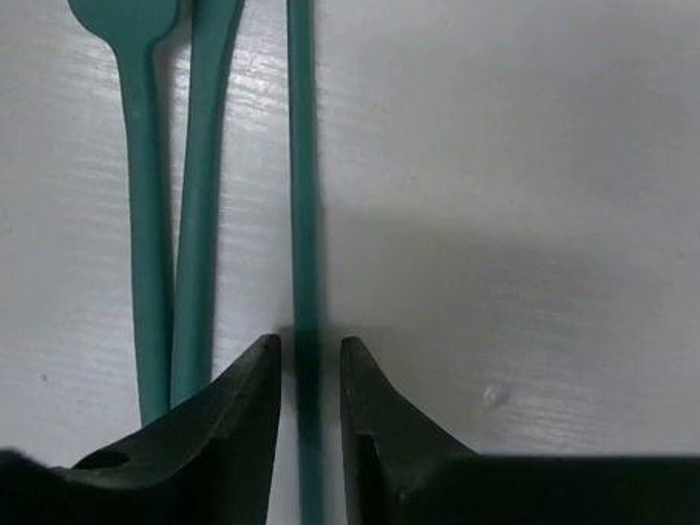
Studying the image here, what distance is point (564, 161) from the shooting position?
0.444 ft

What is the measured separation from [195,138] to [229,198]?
15 mm

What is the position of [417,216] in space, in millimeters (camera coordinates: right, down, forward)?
(15, -10, 140)

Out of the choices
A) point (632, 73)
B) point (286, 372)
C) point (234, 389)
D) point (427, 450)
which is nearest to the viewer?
point (427, 450)

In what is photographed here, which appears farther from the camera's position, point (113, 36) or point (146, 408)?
point (146, 408)

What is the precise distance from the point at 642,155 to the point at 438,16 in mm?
54

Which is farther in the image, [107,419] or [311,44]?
[107,419]

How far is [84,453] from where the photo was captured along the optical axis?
0.526ft

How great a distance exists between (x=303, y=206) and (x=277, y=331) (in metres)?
0.032

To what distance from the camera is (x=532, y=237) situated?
140mm

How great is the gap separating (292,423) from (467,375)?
4.6 centimetres

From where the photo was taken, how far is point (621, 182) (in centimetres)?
13.6

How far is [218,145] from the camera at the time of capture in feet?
0.450

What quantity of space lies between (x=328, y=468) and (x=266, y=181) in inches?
3.00

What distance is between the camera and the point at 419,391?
15.1 centimetres

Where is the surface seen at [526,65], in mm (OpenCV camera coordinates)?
(37, -42, 131)

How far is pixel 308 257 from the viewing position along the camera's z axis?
0.143 meters

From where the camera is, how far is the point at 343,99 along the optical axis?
134 millimetres

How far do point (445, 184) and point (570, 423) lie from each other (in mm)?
68

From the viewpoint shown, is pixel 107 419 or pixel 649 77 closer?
pixel 649 77

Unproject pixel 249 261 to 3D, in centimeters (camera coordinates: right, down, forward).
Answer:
(-2.4, 0.0, 14.4)

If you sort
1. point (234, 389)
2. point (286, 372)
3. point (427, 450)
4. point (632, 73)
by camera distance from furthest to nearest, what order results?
1. point (286, 372)
2. point (632, 73)
3. point (234, 389)
4. point (427, 450)

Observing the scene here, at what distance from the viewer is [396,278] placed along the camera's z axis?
0.144 m
